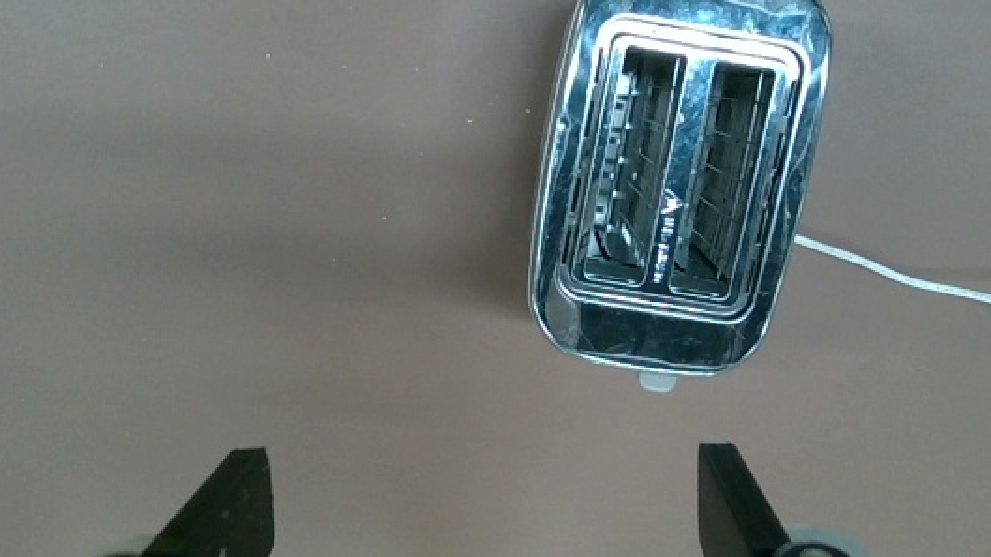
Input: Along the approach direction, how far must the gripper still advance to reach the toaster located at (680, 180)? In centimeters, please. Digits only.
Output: 26.8
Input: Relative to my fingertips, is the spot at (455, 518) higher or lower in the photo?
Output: lower
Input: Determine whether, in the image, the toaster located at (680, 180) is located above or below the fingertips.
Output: above
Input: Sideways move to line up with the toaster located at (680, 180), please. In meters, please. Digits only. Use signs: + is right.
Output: 0.100
